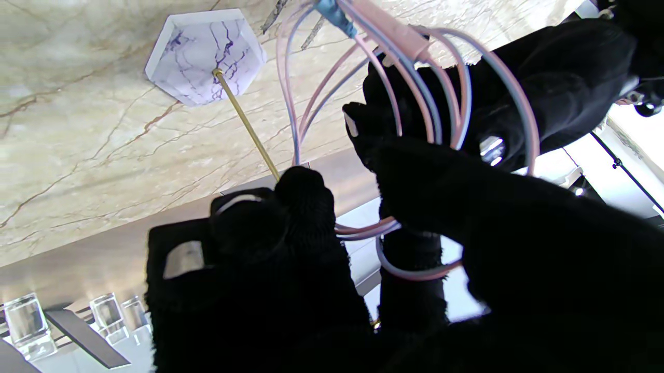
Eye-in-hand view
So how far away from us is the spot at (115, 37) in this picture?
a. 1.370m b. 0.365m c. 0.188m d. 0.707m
c

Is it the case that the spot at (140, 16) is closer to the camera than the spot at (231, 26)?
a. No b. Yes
b

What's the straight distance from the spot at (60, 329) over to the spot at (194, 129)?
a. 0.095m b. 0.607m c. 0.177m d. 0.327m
d

